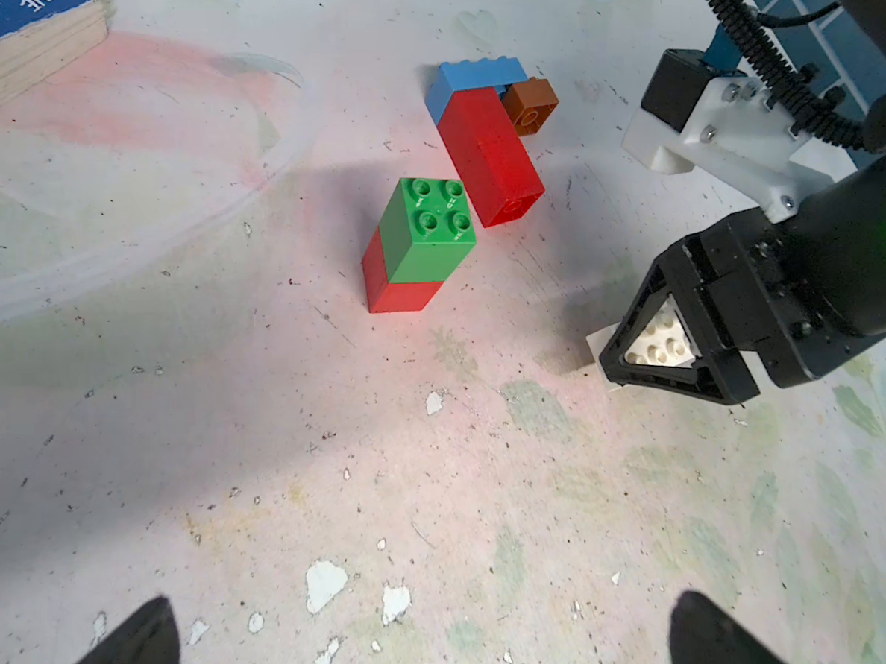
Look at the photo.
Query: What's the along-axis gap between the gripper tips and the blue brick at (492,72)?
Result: The approach depth from the fingertips to the blue brick at (492,72) is about 0.304 meters.
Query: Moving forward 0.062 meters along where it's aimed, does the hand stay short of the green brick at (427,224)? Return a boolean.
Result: true
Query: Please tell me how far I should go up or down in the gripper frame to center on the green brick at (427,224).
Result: The up/down move of the end effector in its own frame that lines it up with the green brick at (427,224) is 0.021 meters up.
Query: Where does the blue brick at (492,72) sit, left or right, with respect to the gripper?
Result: For alignment with the blue brick at (492,72), the direction of travel is right.
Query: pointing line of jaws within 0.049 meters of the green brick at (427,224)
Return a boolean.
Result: true
